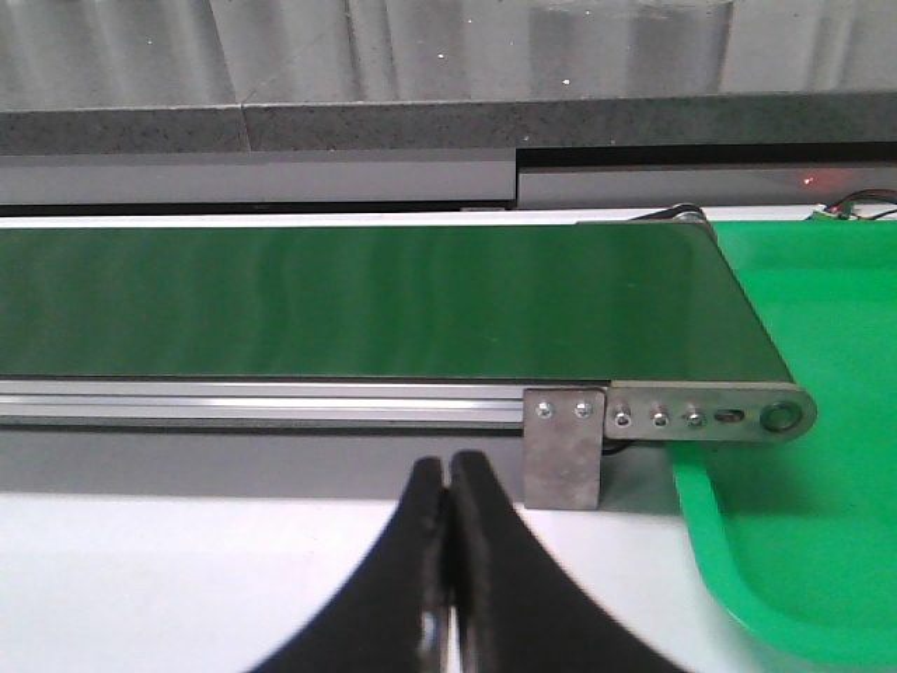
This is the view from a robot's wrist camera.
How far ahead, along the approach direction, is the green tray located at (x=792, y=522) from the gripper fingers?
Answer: Roughly 6.0 in.
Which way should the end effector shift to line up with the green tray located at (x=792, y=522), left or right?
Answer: Right.
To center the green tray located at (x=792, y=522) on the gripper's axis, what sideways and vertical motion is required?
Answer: 5.7 in to the right / 4.5 in down.
